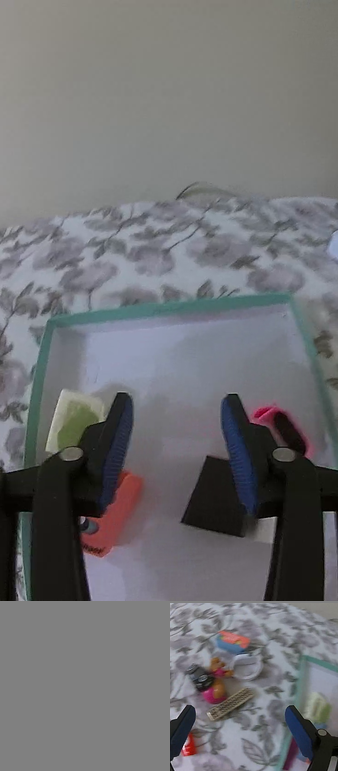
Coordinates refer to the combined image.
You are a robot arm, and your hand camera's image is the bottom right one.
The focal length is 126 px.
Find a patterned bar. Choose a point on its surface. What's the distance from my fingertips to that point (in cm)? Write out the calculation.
Where the fingertips would meet: at (239, 705), depth ~ 13.1 cm
Patterned bar: at (231, 706), depth ~ 20.0 cm
Ahead = object depth - fingertip depth = 20.0 - 13.1 = 6.9 cm
Right of the fingertips ~ -1.3 cm
Down from the fingertips ~ 2.1 cm
Straight-line distance = sqrt(ahead**2 + right**2 + down**2) = sqrt(6.9**2 + (-1.3)**2 + 2.1**2) = 7.3 cm
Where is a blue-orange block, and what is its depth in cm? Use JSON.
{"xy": [233, 641], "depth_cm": 25.3}
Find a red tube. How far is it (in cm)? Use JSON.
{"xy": [188, 745], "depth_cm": 16.3}
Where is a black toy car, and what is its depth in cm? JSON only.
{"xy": [199, 676], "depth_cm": 19.1}
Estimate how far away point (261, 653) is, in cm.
26.4
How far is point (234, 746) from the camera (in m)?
0.181
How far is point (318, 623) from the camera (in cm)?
32.1
